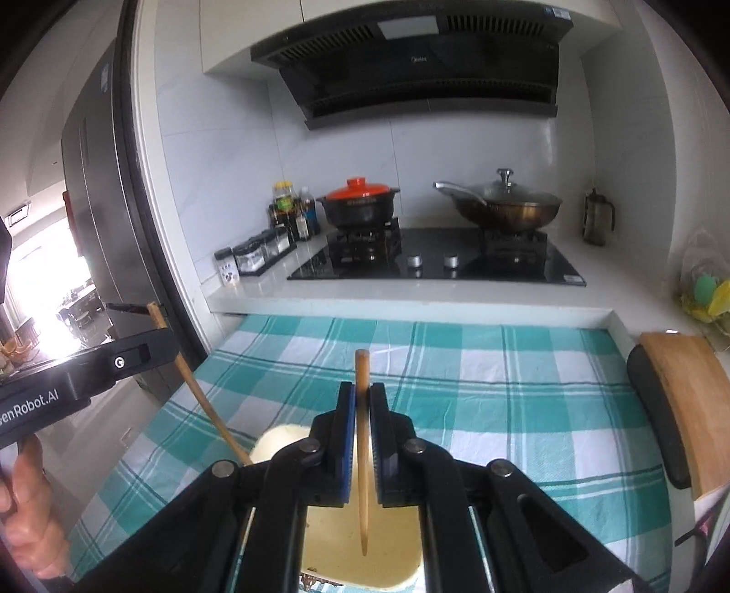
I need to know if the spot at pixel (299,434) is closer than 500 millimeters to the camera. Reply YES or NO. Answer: YES.
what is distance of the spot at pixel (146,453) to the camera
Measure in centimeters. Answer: 34.5
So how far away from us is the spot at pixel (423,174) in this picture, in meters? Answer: 0.916
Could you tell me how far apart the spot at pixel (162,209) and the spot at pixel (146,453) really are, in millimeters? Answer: 582
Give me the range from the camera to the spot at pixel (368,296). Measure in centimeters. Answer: 58.7
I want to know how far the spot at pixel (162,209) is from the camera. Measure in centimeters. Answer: 55.7
